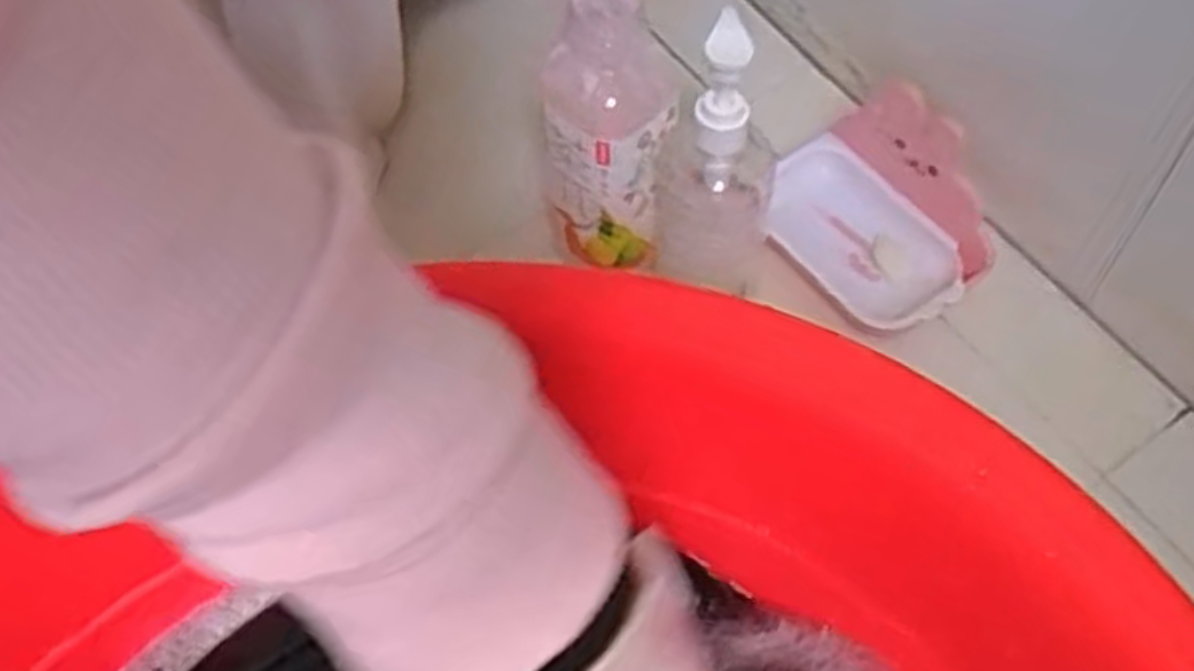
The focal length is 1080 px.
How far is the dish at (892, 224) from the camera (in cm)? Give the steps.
Opposite edges: (778, 251), (956, 126)
True size ≈ 13.2 cm
Apparent size = sqrt((956 - 778)^2 + (251 - 126)^2) = 218 px
Distance from the camera = focal length * true size / apparent size = 1080 * 13.2 / 218 = 65.4 cm
